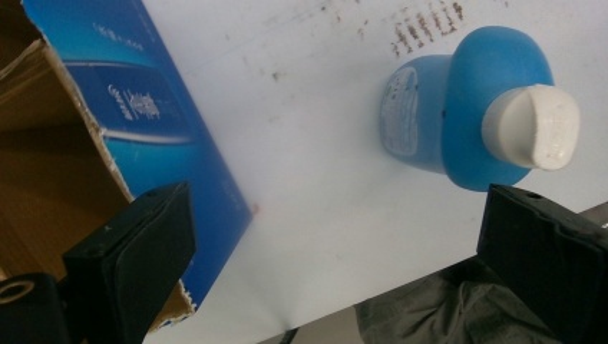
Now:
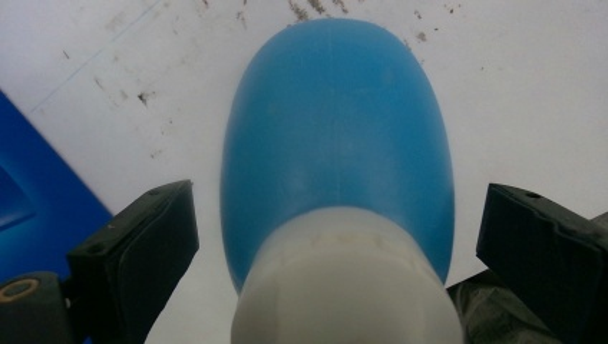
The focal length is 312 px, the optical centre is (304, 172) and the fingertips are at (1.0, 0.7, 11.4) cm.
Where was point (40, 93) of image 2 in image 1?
[198, 61]
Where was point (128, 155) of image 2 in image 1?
[252, 117]
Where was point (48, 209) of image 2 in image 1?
[199, 143]
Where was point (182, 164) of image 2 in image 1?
[292, 130]
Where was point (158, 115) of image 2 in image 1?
[284, 90]
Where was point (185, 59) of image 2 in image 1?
[314, 54]
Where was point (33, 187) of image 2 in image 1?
[191, 124]
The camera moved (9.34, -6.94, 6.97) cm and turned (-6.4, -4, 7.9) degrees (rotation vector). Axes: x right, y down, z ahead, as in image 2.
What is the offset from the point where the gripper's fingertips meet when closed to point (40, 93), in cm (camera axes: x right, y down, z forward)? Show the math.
In image 1: (198, 61)
Lens distortion: small
Without the rotation = (198, 61) rotated by (6.4, 4, -7.9) degrees = (201, 38)
Shift in x = 201 - 40 = 161 px
Pixels from centre = 201 - 304 = -103 px
Depth = (focal length * move right - pixels from centre * move ahead) / shift = (312 * 9.34 - (-103) * 6.97) / 161 = (2914.08 - (-717.91)) / 161 = 3631.99 / 161 = 22.6 cm
Right of the camera ≈ -19.3 cm
Down from the camera ≈ -5.7 cm
Offset = (right, down, depth) - fingertips = (-19.3, -5.7, 22.6) - (1.0, 0.7, 11.4) = (-20.3, -6.4, 11.2) cm
Would closing now pinch that exact spot? no
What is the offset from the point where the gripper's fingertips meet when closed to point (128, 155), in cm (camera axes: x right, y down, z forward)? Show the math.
In image 1: (252, 117)
Lens distortion: small
Without the rotation = (252, 117) rotated by (6.4, 4, -7.9) degrees = (264, 87)
Shift in x = 264 - 128 = 136 px
Pixels from centre = 264 - 304 = -40 px
Depth = (focal length * move right - pixels from centre * move ahead) / shift = (312 * 9.34 - (-40) * 6.97) / 136 = (2914.08 - (-278.8)) / 136 = 3192.88 / 136 = 23.5 cm
Right of the camera = (x - centre x) * depth / focal length = (128 - 304) * 23.5 / 312 = -13.3 cm
Down from the camera = (y - centre y) * depth / focal length = (155 - 172) * 23.5 / 312 = -1.3 cm
Offset = (right, down, depth) - fingertips = (-13.3, -1.3, 23.5) - (1.0, 0.7, 11.4) = (-14.3, -2.0, 12.1) cm
Would closing now pinch that exact spot? no
